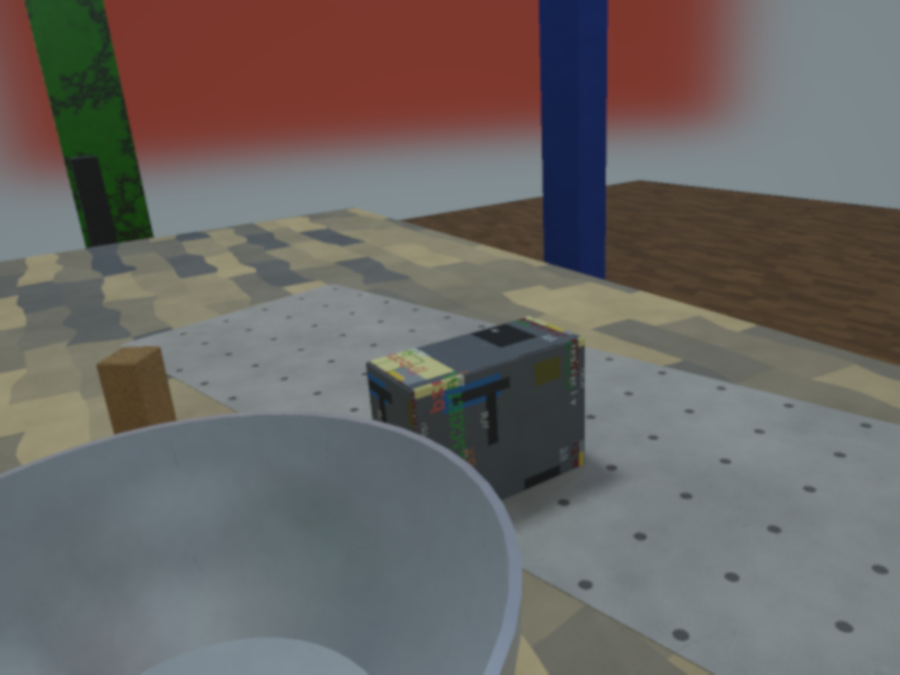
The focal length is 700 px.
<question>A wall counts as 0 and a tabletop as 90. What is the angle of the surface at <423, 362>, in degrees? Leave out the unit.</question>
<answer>90</answer>
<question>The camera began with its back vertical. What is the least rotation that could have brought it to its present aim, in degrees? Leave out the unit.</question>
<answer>20</answer>
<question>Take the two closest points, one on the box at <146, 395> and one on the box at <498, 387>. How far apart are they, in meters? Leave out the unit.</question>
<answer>0.136</answer>
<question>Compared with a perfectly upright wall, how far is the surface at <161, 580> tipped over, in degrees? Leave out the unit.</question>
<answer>35</answer>
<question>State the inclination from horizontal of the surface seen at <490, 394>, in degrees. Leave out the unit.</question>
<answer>90</answer>
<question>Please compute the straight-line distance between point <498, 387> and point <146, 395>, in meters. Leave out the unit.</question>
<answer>0.195</answer>
